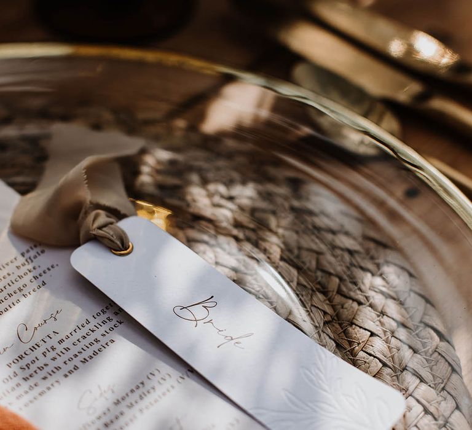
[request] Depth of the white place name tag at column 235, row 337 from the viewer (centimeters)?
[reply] 23.7 cm from the camera.
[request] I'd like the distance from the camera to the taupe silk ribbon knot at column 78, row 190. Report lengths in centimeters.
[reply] I'd say 26.1 cm.
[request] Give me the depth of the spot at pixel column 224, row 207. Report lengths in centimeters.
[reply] Its depth is about 27.9 cm.
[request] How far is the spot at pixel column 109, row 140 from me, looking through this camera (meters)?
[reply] Estimated at 0.291 m.
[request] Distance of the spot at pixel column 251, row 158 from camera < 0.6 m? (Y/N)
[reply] Y
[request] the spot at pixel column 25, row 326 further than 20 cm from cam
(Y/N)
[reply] Y
